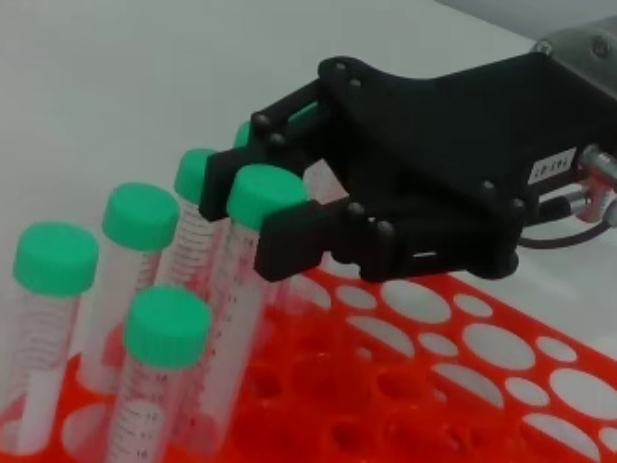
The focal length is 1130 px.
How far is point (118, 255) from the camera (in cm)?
30.2
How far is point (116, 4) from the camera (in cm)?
74.3
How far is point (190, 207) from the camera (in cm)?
33.8
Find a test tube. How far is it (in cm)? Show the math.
Pixel: (142, 212)
Endpoints: (91, 388), (150, 185)
Size in the image = sqrt((150 - 91)^2 + (388 - 185)^2) = 211 px
True size ≈ 6.1 cm
Distance = focal length * true size / size in the image = 1130 * 6.1 / 211 = 32.7 cm
